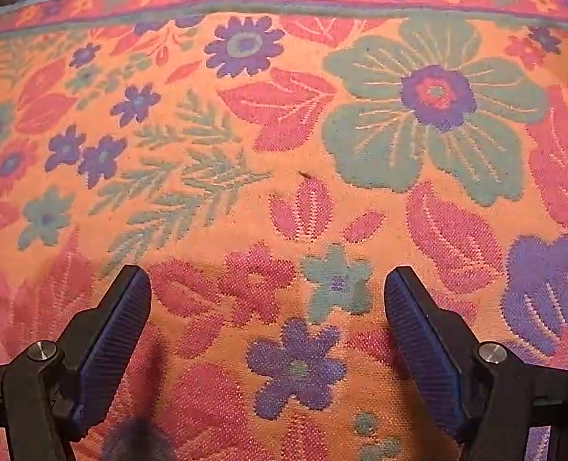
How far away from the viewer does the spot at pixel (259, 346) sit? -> 13.4 cm
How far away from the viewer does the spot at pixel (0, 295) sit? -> 15.0 cm
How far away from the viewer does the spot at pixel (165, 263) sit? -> 15.2 cm
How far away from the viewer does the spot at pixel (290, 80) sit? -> 19.8 cm
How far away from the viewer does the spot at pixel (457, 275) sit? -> 13.6 cm
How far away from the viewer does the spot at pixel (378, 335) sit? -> 13.1 cm
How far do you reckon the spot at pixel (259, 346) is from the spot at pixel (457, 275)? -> 7.5 cm
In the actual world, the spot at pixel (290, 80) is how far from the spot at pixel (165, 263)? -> 11.5 cm
